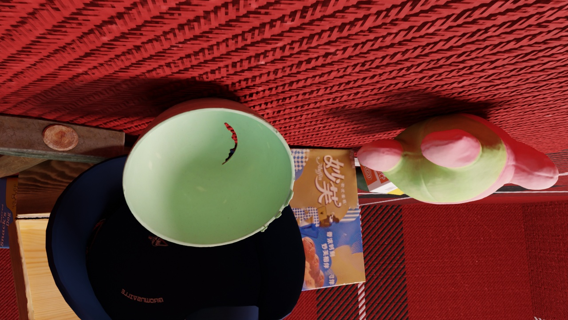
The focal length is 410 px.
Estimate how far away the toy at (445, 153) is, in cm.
45.7
